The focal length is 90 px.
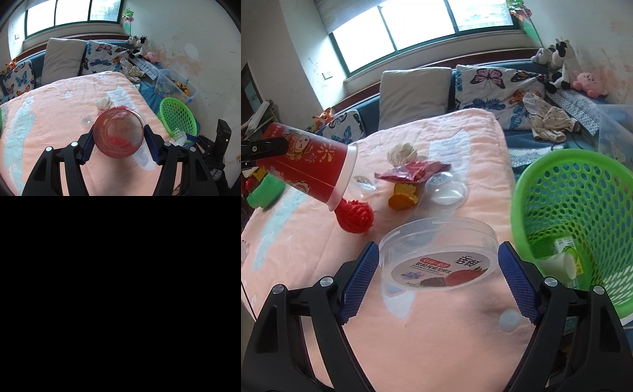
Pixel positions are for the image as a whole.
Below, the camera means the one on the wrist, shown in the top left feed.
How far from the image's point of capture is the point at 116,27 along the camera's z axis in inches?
57.26

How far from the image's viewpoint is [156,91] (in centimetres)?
96.4

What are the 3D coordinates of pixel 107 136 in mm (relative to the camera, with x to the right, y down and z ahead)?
(-14, 36, 94)

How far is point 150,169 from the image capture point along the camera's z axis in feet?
0.747

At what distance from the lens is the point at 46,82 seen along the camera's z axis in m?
0.804

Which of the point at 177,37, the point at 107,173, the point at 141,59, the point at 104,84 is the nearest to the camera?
the point at 107,173

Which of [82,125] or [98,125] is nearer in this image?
[98,125]

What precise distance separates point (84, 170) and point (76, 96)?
1.000 feet

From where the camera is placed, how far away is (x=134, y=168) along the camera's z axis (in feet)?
0.746

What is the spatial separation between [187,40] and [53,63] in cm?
149.4

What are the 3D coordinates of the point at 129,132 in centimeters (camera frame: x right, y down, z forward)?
(1.0, 3.2, 9.7)

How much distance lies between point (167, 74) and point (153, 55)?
330mm

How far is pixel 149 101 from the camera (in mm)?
863

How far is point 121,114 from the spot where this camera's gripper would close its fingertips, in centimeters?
3.3

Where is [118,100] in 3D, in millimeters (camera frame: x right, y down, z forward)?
(-7, -10, 410)

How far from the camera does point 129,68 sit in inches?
43.59

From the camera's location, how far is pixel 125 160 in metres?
0.243

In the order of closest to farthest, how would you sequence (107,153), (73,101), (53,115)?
(107,153)
(53,115)
(73,101)

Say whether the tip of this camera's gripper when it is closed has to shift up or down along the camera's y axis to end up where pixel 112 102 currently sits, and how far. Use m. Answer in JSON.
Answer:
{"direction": "up", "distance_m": 0.037}

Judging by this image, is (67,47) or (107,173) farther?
(67,47)

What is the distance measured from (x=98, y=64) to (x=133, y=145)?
3.594ft

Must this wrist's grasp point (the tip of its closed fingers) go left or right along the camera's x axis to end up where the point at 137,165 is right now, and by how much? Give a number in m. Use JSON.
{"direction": "right", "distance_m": 0.055}

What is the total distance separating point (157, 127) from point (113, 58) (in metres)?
1.009

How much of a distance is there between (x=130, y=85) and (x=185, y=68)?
31.40 inches

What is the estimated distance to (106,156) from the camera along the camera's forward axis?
243mm

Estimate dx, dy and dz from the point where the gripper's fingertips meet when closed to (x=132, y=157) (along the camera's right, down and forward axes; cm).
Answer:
(3.9, 13.7, 12.2)
